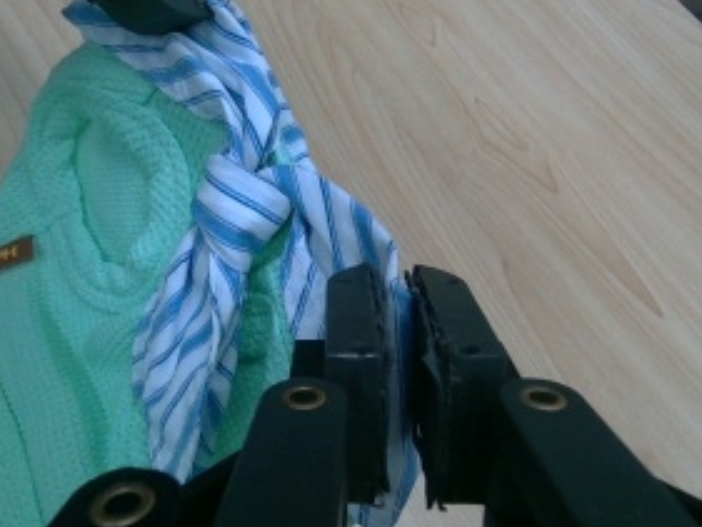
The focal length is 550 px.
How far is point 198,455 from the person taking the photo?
99mm

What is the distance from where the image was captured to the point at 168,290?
0.335 ft

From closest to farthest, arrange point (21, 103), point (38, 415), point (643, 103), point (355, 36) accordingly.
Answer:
point (38, 415), point (21, 103), point (355, 36), point (643, 103)

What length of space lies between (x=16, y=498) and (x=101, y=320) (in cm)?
5.6

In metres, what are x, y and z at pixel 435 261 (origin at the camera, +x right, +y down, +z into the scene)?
(0.035, -0.001, 0.224)

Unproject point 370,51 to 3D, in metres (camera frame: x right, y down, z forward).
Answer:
(0.010, -0.105, 0.271)

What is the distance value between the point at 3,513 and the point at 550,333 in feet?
0.651

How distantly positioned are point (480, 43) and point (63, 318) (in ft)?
0.792

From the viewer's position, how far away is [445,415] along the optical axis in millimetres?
74

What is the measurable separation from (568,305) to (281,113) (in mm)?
163

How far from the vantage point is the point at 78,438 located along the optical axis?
6.51 inches

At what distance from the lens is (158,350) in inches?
3.92

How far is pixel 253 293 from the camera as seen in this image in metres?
0.101

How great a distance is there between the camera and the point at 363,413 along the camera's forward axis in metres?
0.075

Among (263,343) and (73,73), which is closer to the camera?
(263,343)

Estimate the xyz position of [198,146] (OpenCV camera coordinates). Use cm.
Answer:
(-3.6, -2.8, 13.0)

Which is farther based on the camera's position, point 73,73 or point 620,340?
point 620,340

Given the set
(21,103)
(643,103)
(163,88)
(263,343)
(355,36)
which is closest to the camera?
(263,343)

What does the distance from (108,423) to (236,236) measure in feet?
0.349

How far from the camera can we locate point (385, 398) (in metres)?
0.080

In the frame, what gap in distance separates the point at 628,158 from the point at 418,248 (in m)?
0.133

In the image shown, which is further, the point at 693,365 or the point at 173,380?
the point at 693,365

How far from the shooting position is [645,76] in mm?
310
